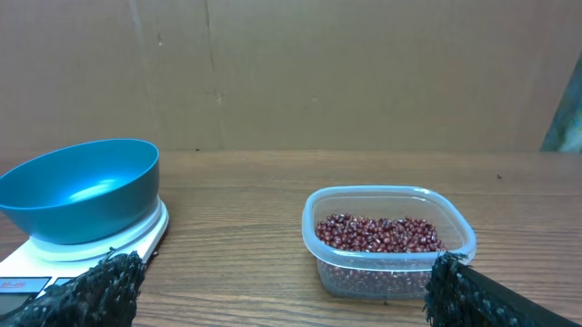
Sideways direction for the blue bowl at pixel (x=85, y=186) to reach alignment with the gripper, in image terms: right.
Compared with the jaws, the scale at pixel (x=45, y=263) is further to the left in the image.
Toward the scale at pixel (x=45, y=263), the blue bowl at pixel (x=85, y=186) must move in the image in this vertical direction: down.
